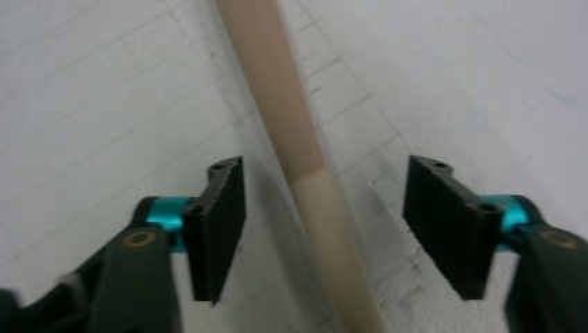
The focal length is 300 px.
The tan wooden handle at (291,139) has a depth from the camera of 11.1 cm.
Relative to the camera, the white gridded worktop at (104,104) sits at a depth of 11.6 cm.
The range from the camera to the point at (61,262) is 10.4 cm.
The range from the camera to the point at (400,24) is 12.3 cm.
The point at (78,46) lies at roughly 12.1 cm from the camera.
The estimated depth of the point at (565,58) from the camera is 11.9 cm.
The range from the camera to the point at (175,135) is 11.5 cm.
